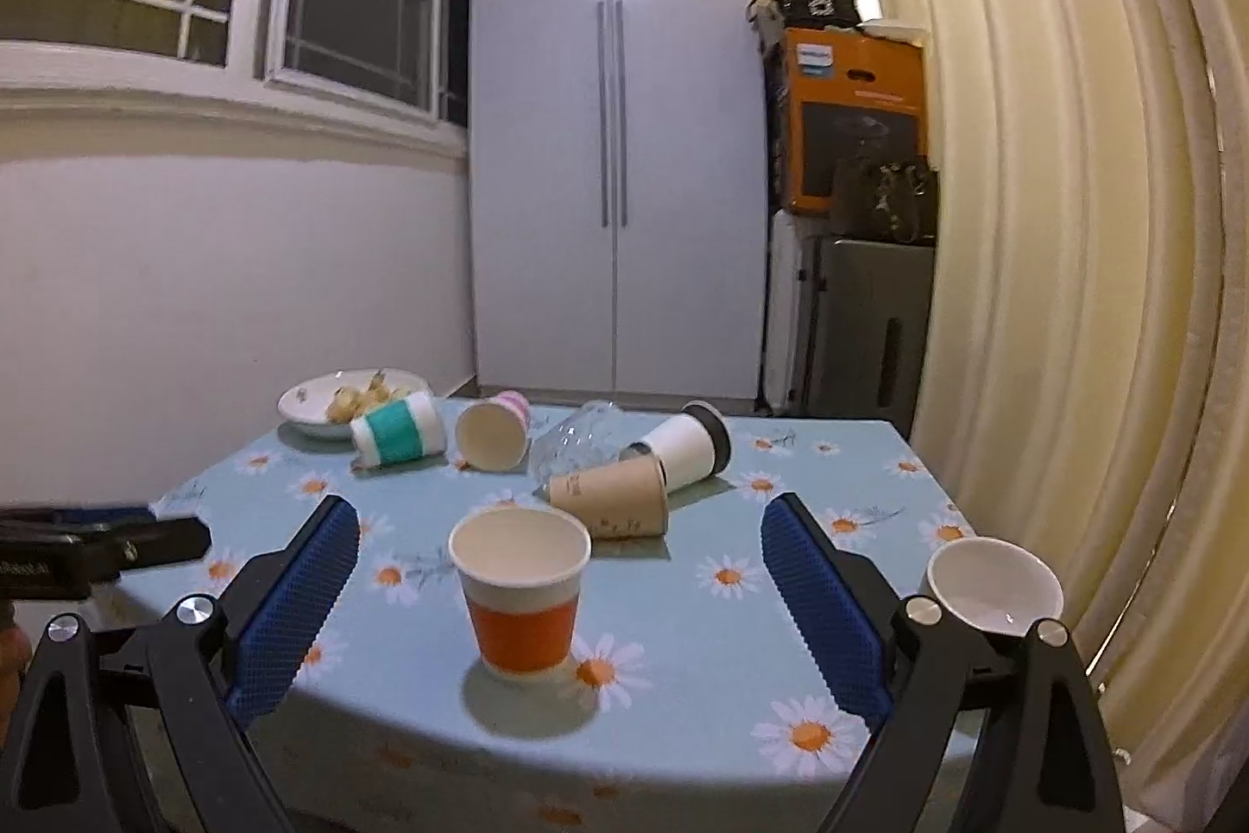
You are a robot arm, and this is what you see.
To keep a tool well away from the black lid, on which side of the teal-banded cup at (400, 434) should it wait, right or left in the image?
left
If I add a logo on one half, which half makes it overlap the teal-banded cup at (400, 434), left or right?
left
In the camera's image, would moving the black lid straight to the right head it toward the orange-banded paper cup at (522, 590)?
no
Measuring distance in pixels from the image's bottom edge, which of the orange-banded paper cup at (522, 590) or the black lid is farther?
the black lid
